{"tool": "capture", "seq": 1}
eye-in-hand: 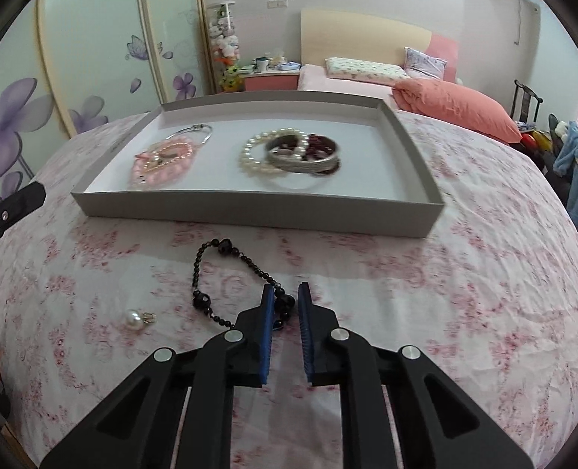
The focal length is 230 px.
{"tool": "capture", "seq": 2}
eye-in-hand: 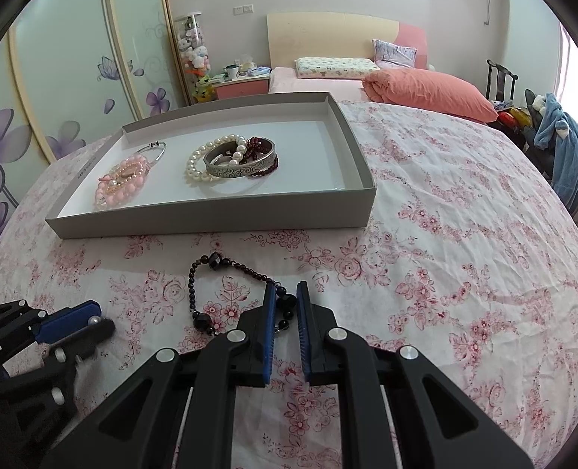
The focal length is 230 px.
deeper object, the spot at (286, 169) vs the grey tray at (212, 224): The spot at (286, 169).
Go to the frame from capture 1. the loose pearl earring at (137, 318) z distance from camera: 109 millimeters.
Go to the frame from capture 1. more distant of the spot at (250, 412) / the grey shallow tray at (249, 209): The grey shallow tray at (249, 209).
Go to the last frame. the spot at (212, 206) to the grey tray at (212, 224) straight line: 18 millimeters.
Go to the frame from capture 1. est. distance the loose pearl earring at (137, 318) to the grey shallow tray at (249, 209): 99 millimeters.
